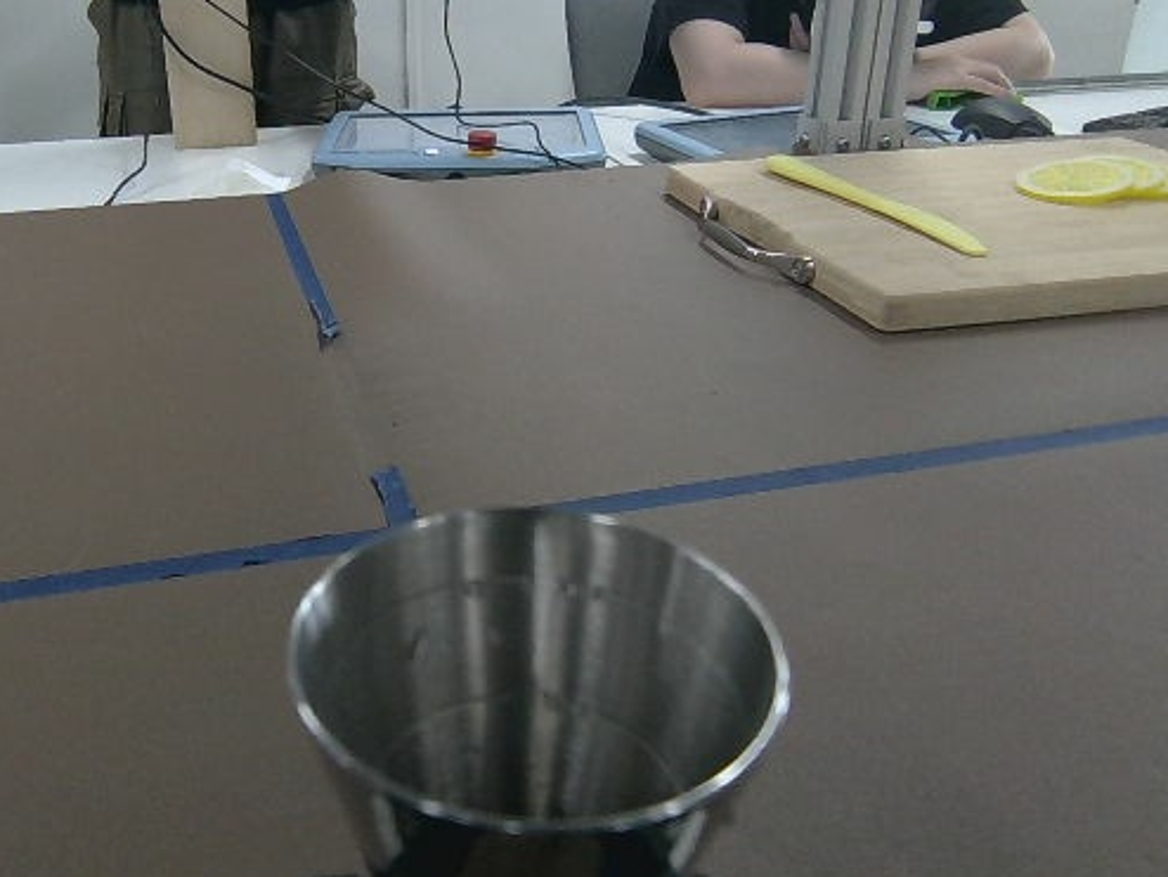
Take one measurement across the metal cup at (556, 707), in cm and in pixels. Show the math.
True size ≈ 6.4 cm
Edges: (296, 707), (786, 707)
Apparent size = 786 − 296 = 490 px
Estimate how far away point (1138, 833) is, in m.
0.229
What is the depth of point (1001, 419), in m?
0.402
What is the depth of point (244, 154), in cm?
123.7
